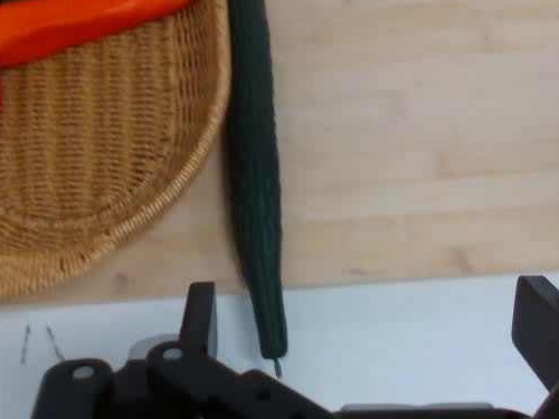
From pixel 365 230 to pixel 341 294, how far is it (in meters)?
0.049

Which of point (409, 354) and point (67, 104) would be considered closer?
point (409, 354)

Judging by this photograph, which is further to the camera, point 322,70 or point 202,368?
point 322,70

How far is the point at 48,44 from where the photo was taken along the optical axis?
506mm

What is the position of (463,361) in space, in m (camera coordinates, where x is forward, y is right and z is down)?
(0.453, 0.121, 0.101)

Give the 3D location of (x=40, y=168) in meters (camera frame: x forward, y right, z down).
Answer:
(0.495, -0.176, -0.031)

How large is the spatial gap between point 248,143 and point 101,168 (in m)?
0.113

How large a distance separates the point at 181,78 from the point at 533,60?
264mm

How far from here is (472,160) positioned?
49.8cm

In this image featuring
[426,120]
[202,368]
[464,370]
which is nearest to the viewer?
[202,368]

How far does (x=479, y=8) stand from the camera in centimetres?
53.7

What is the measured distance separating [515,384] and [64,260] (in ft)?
1.008

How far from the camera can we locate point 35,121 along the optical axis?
507 millimetres

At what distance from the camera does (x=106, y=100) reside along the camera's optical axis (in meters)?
0.511

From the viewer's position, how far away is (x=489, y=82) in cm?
51.7

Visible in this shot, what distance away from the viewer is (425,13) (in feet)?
1.760

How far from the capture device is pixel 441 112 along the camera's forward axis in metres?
0.511

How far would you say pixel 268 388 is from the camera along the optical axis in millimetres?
118

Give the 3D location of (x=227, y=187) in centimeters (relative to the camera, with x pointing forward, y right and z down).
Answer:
(49.1, -3.8, -1.6)

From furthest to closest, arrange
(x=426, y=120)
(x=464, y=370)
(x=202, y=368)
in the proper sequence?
(x=426, y=120)
(x=464, y=370)
(x=202, y=368)

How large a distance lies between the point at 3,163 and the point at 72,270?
0.115 meters

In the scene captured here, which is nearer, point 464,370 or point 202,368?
point 202,368

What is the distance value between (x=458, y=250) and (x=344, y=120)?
12.7 centimetres
